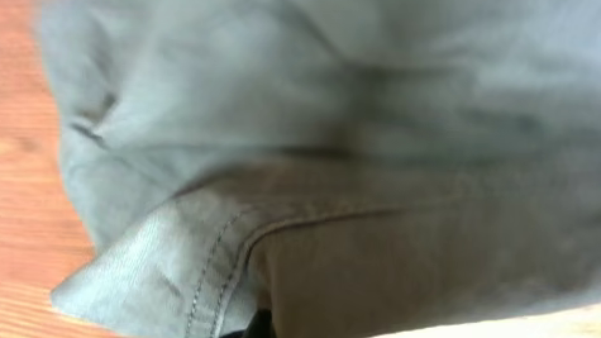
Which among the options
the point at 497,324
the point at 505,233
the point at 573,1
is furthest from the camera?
the point at 497,324

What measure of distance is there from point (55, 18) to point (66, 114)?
0.181ft

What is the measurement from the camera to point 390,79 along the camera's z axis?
0.664 ft

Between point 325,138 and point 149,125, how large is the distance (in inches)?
4.06

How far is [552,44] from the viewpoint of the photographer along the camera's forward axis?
181 millimetres

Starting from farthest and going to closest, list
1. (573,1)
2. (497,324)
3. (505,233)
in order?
(497,324) → (505,233) → (573,1)

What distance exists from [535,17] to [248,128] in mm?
143

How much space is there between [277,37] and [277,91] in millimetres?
27

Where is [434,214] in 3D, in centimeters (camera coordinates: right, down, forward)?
(6.7, 2.3, 20.8)

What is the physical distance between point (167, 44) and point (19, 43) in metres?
0.10

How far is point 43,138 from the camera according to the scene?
26.0 centimetres

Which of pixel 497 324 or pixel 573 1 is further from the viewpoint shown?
pixel 497 324

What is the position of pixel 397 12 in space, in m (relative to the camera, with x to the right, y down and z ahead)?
(0.044, -0.070, 0.189)

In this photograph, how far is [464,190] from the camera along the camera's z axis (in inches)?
8.18

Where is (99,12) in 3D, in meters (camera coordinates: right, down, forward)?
(-0.111, -0.086, 0.224)

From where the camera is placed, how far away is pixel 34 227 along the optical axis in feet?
0.95

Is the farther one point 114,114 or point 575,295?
point 114,114

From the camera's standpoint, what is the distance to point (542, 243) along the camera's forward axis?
7.97 inches

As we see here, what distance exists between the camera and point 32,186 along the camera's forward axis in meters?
0.28

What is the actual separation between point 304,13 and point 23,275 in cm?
29.1

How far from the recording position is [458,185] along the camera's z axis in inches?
8.21

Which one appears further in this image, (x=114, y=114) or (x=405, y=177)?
(x=114, y=114)

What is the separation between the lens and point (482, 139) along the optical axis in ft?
0.67
